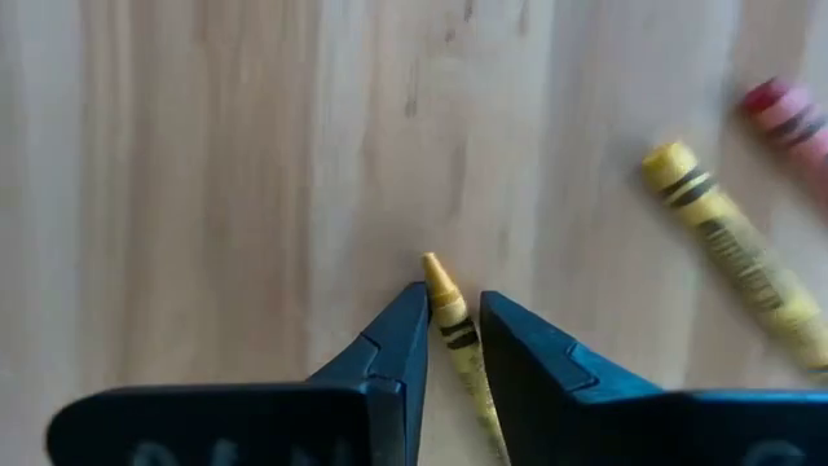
Which of the two gets the smaller horizontal pixel coordinate, the yellow crayon seen at (446,304) or the red crayon seen at (783,110)?
the yellow crayon
After a 180-degree roll of the camera about its lens axis, is the yellow crayon seen at (446,304) pictured to the left or right of the red crayon seen at (783,110)?
right
